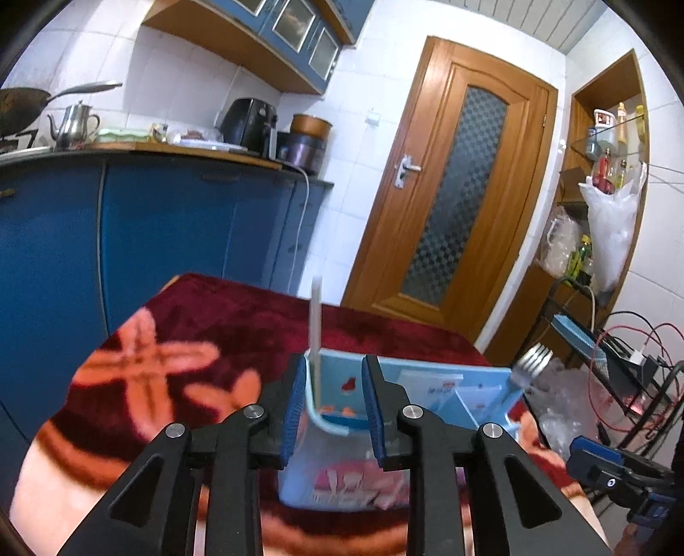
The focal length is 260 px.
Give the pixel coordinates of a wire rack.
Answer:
(619,364)

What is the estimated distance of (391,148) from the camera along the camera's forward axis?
4.042 ft

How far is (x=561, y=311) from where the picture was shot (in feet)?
1.40

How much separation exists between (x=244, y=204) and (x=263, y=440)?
2.866 feet

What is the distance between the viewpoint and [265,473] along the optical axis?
0.529 ft

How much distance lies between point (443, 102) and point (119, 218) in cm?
145.1

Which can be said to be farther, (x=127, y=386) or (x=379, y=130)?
(x=379, y=130)

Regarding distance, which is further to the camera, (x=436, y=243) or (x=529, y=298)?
(x=436, y=243)

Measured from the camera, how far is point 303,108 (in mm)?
1317

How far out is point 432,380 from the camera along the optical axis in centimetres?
17.7

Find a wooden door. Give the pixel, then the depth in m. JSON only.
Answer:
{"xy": [452, 184], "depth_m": 1.180}

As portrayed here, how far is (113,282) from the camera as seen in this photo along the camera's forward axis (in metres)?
0.44

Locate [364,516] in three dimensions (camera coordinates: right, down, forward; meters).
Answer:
(0.021, 0.166, 0.143)

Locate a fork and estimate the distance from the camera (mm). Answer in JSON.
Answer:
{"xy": [527, 364], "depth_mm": 186}

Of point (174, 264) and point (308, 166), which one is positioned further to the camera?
point (308, 166)

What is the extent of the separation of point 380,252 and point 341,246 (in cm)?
25.2

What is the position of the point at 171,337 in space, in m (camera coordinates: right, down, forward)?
(-0.181, 0.049, 0.247)

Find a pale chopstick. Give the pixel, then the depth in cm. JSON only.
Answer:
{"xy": [316, 338], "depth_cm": 14.3}

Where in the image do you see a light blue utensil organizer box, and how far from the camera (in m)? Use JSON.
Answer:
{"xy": [342, 471], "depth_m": 0.117}

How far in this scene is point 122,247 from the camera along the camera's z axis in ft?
1.43

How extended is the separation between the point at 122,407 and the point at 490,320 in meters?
1.61

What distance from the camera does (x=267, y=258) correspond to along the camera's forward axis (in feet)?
3.74
